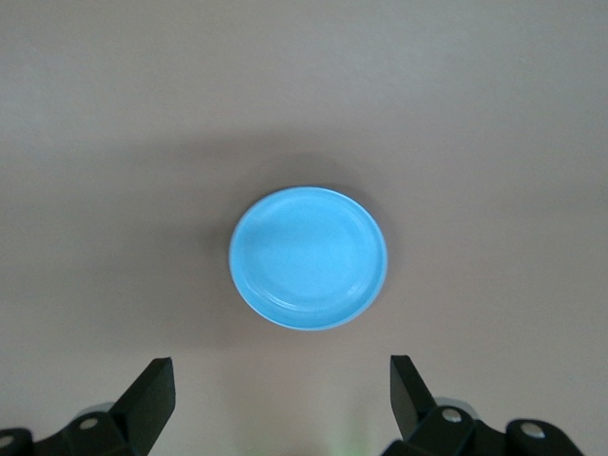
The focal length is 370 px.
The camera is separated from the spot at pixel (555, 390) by 55.2 centimetres.
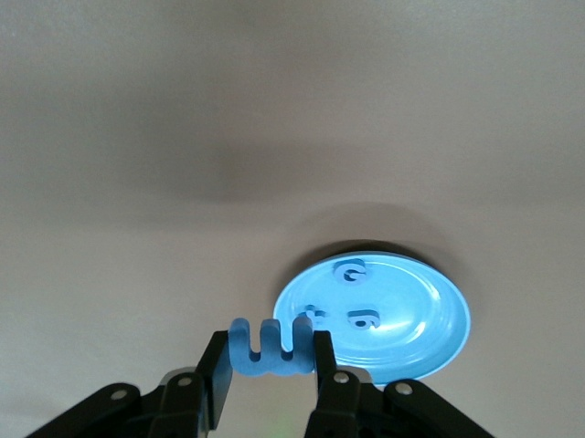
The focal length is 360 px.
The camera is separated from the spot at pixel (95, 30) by 26.5 centimetres.
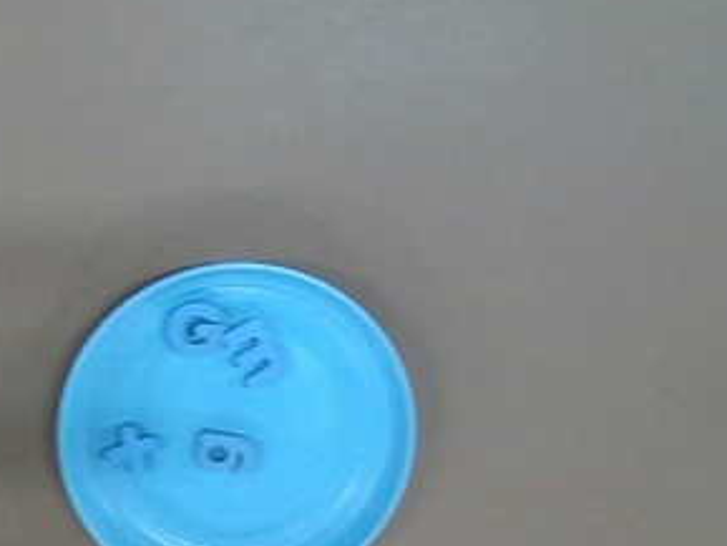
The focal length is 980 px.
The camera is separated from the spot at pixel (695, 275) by 59.2 centimetres.
